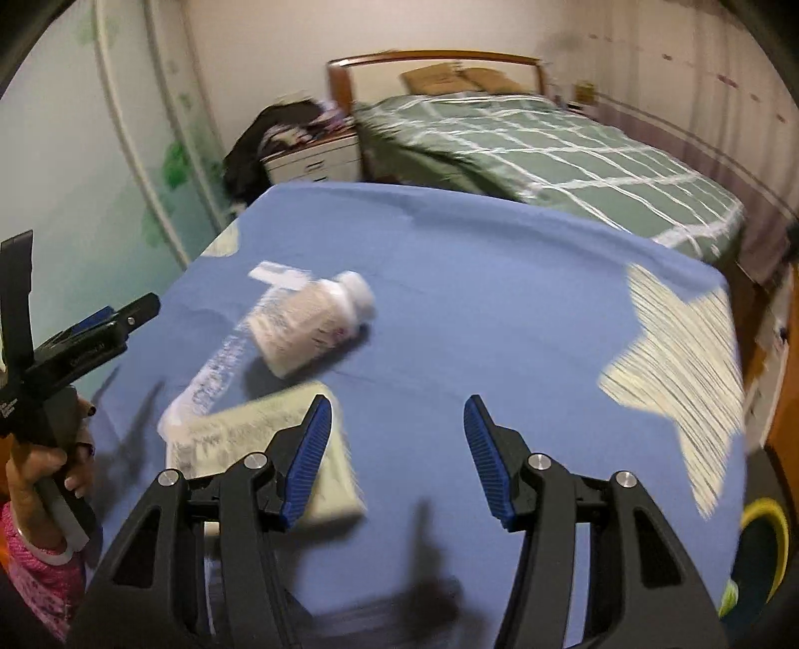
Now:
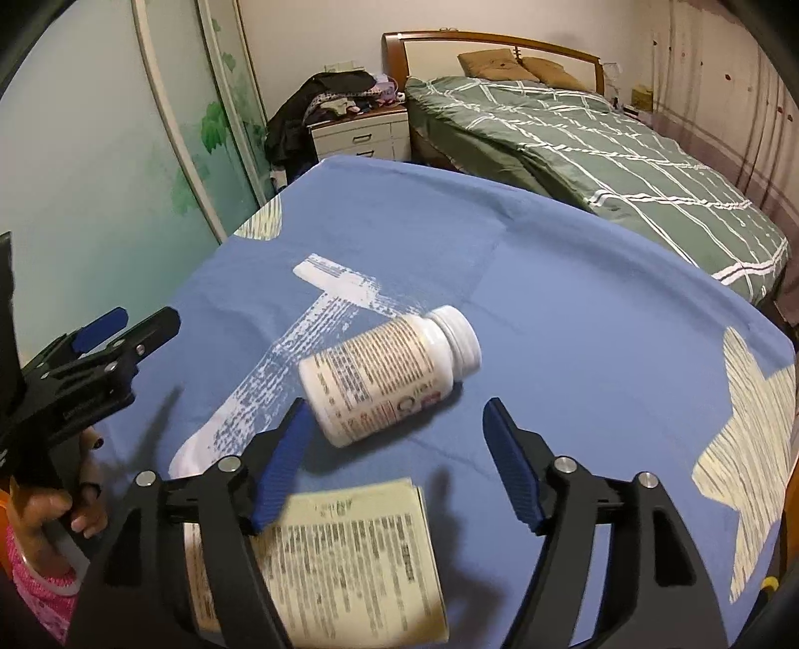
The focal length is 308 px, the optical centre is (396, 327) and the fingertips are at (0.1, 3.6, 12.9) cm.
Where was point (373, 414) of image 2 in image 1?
[299, 348]
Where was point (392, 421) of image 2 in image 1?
[314, 354]
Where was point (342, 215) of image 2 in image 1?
[284, 230]
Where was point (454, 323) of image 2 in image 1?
[354, 283]
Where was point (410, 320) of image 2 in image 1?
[320, 283]
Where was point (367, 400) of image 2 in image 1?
[291, 334]
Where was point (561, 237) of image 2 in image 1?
[454, 218]
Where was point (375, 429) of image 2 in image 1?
[303, 361]
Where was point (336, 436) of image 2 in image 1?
[277, 369]
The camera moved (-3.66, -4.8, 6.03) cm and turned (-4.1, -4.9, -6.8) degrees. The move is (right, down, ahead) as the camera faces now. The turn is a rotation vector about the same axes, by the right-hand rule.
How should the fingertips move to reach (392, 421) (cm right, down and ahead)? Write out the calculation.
Match in image 1: (314, 354)
Lens distortion: small
With the camera's turn undone = (314, 354) rotated by (4.1, 4.9, 6.8) degrees = (341, 323)
Parallax in y = 323 - 421 = -98 px
Pixels from centre = 323 - 327 = -4 px
Depth = (focal length * move down - pixels from centre * move ahead) / parallax = (308 * (-4.8) - (-4) * 6.03) / (-98) = (-1478.4 - (-24.12)) / (-98) = -1454.28 / (-98) = 14.8 cm
Right of the camera: about -0.2 cm
Down from the camera: about 4.7 cm
Offset = (right, down, depth) - fingertips = (-0.2, 4.7, 14.8) - (0.1, 3.6, 12.9) = (-0.3, 1.1, 1.9) cm
If I closed now, would that point be between the fingertips? no
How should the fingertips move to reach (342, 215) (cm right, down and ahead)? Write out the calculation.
Match in image 1: (284, 230)
Lens distortion: too large to triangulate
Depth by eye: about 28.7 cm
Right of the camera: about -5.4 cm
Down from the camera: about -11.1 cm
Offset = (right, down, depth) - fingertips = (-5.4, -11.1, 28.7) - (0.1, 3.6, 12.9) = (-5.5, -14.7, 15.8) cm
If I closed now, would that point be between the fingertips? no
